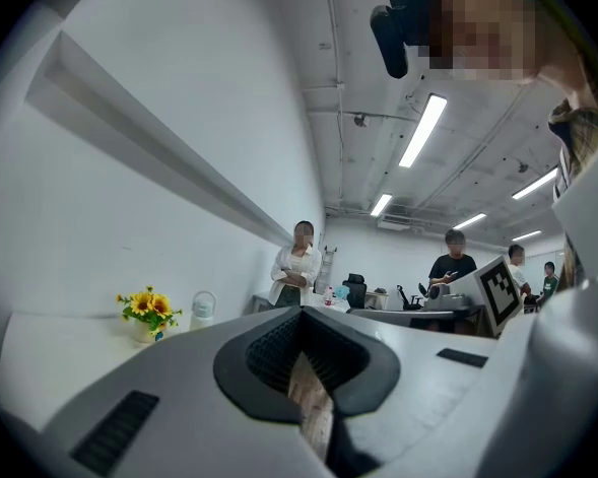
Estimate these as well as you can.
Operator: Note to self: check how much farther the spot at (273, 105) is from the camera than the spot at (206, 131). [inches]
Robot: 17.5 in.
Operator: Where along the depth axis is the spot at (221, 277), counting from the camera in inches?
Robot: 39.8 in.
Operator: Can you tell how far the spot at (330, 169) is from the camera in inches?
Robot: 121.9 in.
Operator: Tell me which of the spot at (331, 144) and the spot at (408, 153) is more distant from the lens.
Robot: The spot at (331, 144).
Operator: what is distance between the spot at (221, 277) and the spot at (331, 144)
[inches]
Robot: 104.5 in.
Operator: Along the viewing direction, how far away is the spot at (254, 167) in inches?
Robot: 36.4 in.
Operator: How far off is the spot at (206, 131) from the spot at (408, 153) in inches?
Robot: 95.3 in.
